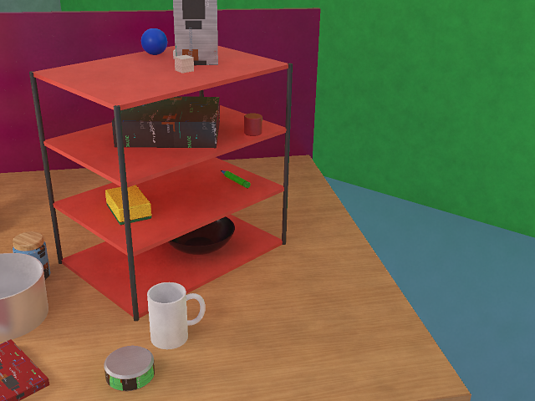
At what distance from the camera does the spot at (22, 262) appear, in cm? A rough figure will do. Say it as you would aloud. one hundred twenty-eight centimetres
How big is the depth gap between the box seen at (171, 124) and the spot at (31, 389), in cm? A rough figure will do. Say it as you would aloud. twenty centimetres
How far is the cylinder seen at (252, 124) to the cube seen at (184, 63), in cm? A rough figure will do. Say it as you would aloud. nineteen centimetres
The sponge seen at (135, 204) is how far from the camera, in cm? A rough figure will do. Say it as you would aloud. one hundred twenty-eight centimetres
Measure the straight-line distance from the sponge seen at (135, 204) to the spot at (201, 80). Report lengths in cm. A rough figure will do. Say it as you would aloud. twenty-nine centimetres
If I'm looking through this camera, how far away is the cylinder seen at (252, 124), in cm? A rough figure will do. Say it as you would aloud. one hundred thirty-three centimetres
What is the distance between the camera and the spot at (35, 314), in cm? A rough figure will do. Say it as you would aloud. one hundred twenty centimetres
